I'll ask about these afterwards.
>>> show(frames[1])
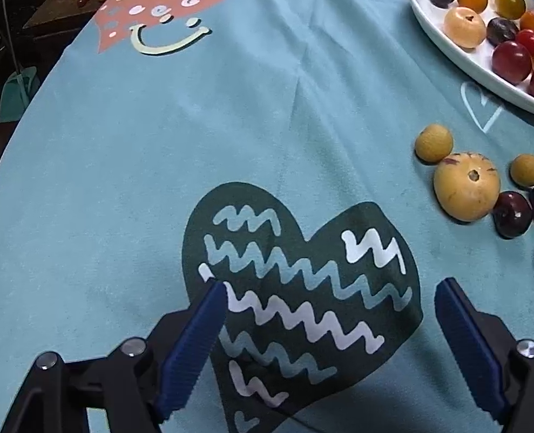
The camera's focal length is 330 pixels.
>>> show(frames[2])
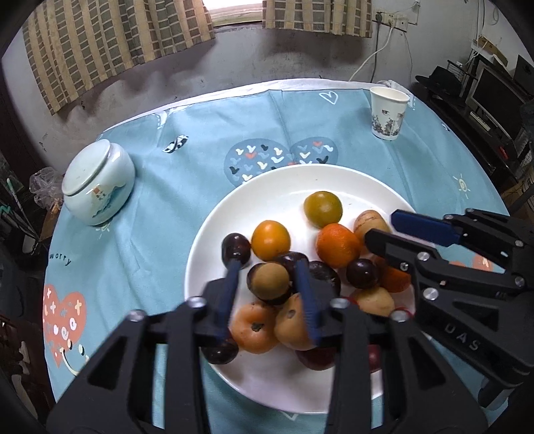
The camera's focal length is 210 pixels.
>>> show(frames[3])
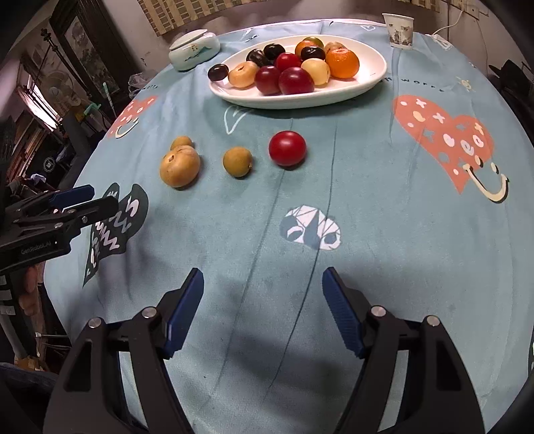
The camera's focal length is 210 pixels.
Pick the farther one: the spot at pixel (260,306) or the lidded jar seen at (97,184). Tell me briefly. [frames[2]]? I'd go with the lidded jar seen at (97,184).
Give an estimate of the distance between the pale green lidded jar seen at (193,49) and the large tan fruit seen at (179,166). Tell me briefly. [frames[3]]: Best guess: 384 mm.
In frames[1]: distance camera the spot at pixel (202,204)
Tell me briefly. It's about 196 mm away.
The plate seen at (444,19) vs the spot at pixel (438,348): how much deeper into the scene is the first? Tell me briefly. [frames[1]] Approximately 76 mm.
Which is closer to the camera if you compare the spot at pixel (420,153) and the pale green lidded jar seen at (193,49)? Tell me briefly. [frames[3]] The spot at pixel (420,153) is closest.
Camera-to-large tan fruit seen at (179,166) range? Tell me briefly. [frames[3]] Around 178 mm.
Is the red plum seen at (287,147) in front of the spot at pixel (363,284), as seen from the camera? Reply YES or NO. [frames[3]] NO
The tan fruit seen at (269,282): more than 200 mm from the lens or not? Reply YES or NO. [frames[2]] NO
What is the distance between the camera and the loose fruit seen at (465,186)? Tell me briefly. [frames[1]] Maybe 169 mm.
